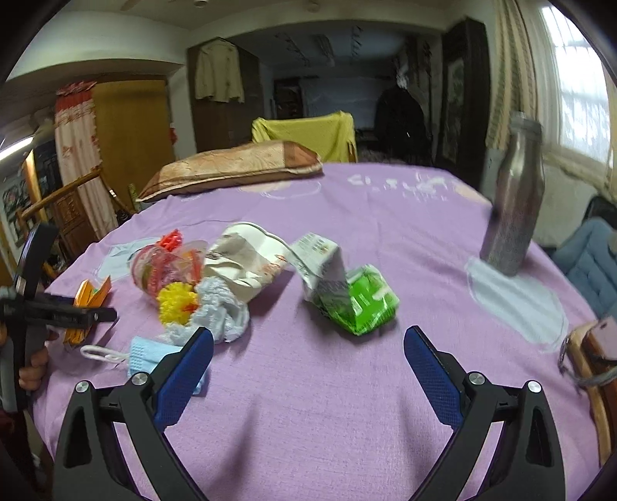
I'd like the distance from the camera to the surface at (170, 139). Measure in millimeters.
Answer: About 2037 millimeters.
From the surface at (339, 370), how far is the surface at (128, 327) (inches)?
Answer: About 9.1 inches.
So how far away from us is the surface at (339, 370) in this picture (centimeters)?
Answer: About 16.8 centimeters.
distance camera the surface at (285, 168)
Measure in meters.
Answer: About 0.637 meters.
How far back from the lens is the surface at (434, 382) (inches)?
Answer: About 3.0 inches.
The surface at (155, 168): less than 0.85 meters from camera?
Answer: No.
